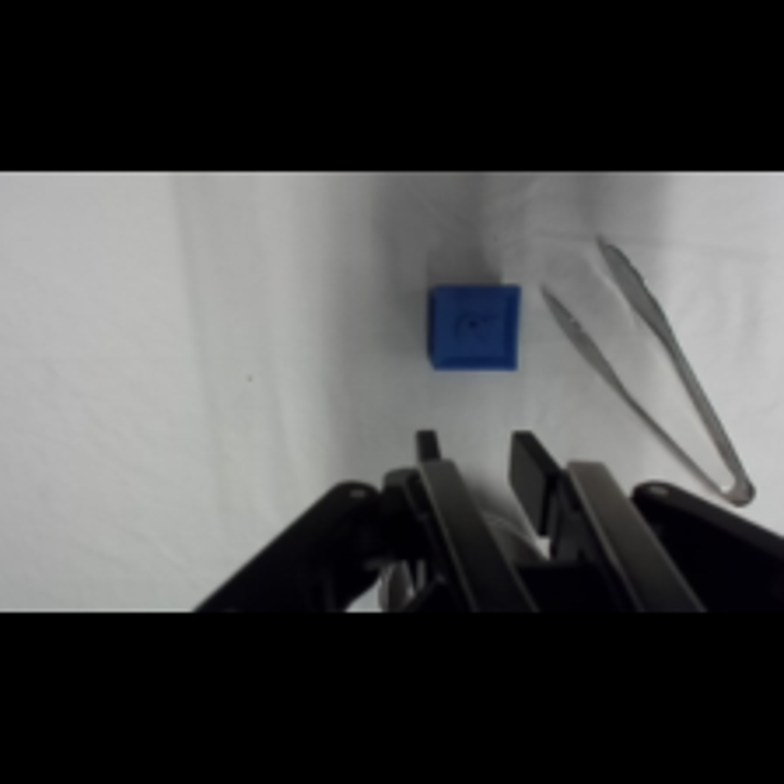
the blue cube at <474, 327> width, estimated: 58 millimeters
